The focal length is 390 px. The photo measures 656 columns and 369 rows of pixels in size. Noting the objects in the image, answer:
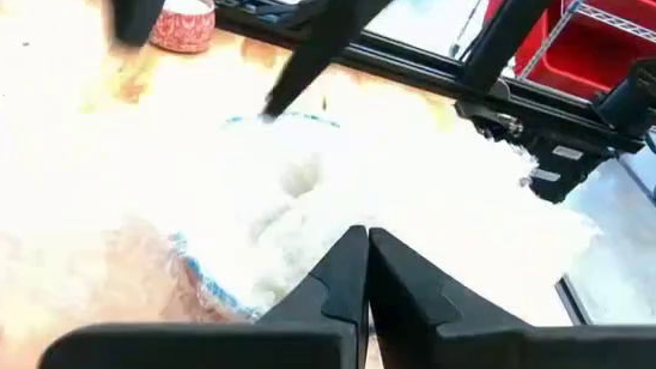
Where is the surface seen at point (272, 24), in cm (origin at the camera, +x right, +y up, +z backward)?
(-4.8, 13.7, -33.0)

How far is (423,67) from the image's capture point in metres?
0.377

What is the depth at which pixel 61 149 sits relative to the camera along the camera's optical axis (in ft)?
0.667

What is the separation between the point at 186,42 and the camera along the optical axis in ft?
0.924

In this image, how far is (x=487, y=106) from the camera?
1.272 ft

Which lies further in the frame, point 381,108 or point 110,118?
point 381,108

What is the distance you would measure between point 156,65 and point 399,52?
22.5 centimetres

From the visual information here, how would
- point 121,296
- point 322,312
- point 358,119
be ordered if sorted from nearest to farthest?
point 322,312 → point 121,296 → point 358,119

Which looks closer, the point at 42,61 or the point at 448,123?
the point at 42,61

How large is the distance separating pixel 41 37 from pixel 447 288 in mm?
300

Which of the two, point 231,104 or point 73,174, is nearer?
point 73,174

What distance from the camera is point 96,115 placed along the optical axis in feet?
0.740

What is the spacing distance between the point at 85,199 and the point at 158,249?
4.5 cm

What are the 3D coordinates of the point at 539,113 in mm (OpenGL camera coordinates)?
(220, 74, -398)

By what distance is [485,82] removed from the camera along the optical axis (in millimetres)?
379

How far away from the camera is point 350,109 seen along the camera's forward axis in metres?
0.316

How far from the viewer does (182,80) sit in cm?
26.9

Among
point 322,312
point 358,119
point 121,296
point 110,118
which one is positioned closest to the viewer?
point 322,312

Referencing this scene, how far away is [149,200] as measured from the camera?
20.2cm

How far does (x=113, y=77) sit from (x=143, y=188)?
0.306 ft

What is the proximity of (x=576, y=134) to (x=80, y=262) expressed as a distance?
45.9 cm

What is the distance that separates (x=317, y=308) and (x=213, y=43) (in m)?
0.294

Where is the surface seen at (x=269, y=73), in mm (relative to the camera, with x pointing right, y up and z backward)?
(-46, 89, -310)
